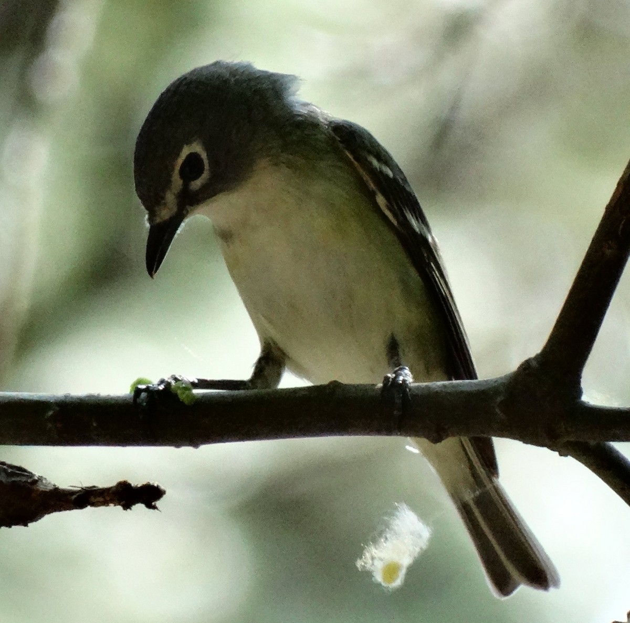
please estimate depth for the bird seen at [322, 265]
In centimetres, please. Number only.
21
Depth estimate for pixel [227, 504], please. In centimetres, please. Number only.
23
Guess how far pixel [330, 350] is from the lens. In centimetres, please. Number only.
23
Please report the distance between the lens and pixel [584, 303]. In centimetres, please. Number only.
16
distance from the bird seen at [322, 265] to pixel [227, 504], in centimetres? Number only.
5
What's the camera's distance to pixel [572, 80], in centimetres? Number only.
23
